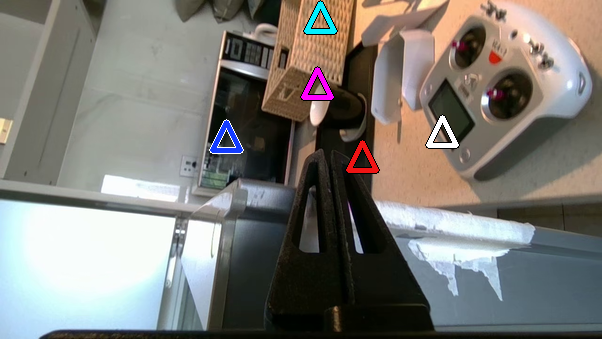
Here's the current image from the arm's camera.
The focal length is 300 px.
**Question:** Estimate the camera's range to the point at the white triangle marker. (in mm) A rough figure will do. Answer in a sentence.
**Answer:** It's about 387 mm away.

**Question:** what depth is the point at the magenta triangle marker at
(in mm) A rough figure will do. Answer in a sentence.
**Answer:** I'd say 743 mm.

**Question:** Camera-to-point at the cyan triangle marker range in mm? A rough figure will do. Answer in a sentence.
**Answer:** The depth is 728 mm.

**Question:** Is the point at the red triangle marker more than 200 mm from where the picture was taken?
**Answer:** Yes

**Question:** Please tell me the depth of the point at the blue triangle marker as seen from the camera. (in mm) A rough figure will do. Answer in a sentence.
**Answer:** I'd estimate 951 mm.

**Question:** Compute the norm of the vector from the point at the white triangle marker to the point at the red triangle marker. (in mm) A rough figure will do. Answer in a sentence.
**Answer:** My estimate is 229 mm.

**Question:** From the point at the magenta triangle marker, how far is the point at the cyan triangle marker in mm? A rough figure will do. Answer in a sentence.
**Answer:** I'd say 153 mm.

